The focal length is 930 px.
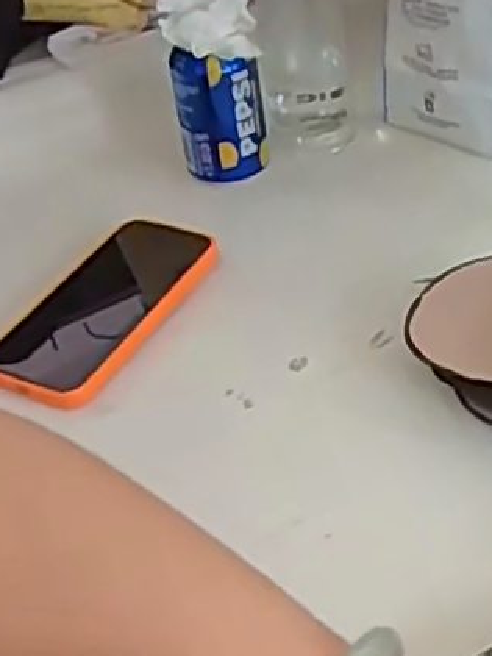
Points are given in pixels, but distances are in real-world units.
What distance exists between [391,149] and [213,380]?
0.998 ft

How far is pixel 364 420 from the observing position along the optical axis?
1.761 feet

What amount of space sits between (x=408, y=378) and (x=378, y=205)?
0.670 ft

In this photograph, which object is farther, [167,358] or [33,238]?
[33,238]

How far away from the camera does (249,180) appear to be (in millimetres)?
732

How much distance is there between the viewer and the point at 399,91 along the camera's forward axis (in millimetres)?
751

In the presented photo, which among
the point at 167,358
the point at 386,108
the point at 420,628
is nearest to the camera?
the point at 420,628

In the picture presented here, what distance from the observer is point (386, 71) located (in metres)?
0.752

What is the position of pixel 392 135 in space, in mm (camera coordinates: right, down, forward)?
(125, -164, 777)

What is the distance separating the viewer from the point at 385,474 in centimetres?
49.9

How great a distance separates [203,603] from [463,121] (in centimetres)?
54.5

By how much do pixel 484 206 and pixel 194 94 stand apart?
0.232 m

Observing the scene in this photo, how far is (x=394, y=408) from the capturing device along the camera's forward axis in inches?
21.18

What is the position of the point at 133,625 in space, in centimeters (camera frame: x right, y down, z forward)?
(-3.1, 8.4, 27.4)

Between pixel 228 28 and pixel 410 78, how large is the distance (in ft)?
0.512

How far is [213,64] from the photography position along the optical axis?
673mm

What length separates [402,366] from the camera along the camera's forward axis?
0.562 m

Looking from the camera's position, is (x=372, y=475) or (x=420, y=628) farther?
(x=372, y=475)

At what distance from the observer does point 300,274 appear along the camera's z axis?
644mm

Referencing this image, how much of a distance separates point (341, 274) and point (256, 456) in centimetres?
17.3

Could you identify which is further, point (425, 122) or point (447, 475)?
point (425, 122)

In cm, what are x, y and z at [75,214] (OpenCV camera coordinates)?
(-13.1, -8.9, 74.1)

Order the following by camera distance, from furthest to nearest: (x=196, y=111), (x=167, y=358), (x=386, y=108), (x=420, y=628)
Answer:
(x=386, y=108) > (x=196, y=111) > (x=167, y=358) > (x=420, y=628)
